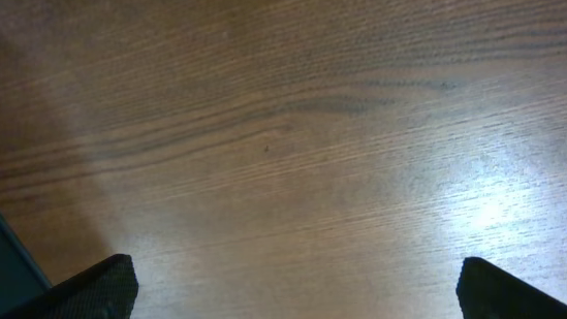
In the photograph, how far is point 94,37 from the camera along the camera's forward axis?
19.4cm

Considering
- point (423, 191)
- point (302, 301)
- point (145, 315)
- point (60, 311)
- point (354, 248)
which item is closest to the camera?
point (60, 311)

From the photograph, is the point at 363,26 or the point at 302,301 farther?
the point at 302,301

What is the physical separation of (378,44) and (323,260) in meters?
0.152

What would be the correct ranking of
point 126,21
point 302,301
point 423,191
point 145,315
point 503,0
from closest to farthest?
point 503,0 < point 126,21 < point 423,191 < point 302,301 < point 145,315

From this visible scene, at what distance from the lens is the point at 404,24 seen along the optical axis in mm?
172

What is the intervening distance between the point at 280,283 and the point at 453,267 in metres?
0.127

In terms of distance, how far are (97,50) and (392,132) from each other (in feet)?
0.592

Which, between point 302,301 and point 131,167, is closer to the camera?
point 131,167

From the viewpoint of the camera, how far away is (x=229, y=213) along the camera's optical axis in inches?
9.25

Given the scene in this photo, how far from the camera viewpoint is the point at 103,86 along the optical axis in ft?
0.674

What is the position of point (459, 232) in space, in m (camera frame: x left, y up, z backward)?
(-0.119, -0.050, -0.222)

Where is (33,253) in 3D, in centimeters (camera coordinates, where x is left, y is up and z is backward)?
(19.6, -7.4, -27.1)

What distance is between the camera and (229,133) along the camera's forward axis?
0.210 meters

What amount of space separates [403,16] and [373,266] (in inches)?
6.63

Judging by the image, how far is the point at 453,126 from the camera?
7.55 inches

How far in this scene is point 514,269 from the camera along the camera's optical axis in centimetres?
22.9

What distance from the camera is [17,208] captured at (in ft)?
0.832

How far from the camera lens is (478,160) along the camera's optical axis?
19.9 cm

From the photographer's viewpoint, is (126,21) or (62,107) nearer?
(126,21)

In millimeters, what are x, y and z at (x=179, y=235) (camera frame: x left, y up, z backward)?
(76, -56, -248)

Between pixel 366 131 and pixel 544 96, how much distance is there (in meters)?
0.100

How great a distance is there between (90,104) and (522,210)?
0.928 ft
